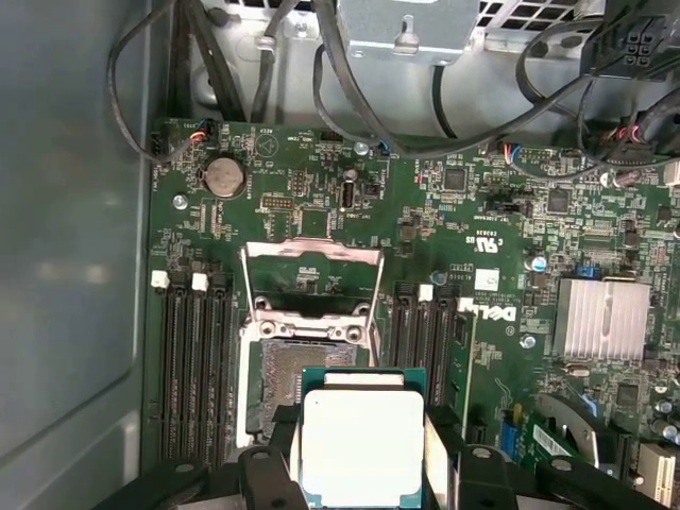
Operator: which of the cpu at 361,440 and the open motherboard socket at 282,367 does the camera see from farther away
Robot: open motherboard socket
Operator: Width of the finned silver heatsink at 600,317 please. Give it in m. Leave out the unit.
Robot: 0.049
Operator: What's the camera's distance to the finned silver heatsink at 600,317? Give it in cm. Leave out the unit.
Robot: 22.7
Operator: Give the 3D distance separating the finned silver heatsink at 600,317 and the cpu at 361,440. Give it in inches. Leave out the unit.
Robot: 6.3
